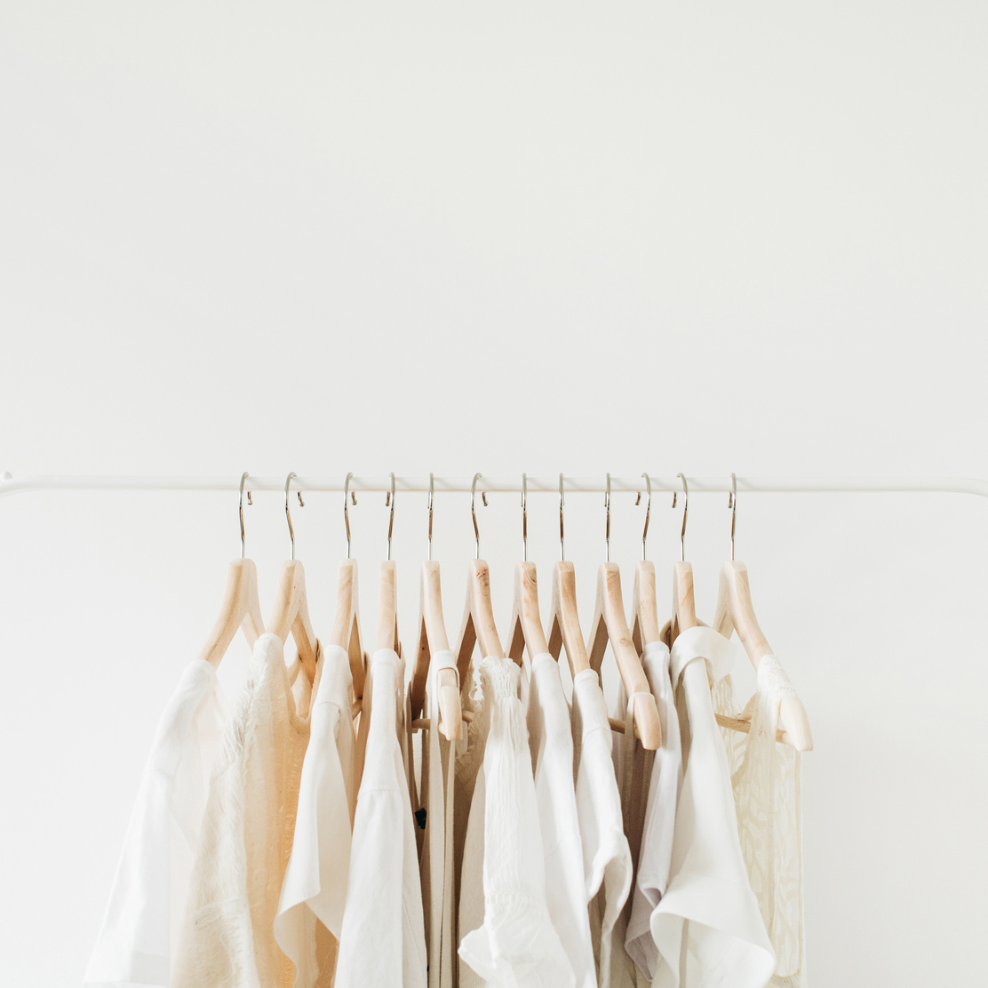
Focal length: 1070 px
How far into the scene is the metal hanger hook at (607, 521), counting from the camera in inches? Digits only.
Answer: 36.3
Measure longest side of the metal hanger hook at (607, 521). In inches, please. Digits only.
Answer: 3.0
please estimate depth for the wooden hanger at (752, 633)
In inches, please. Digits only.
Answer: 35.3
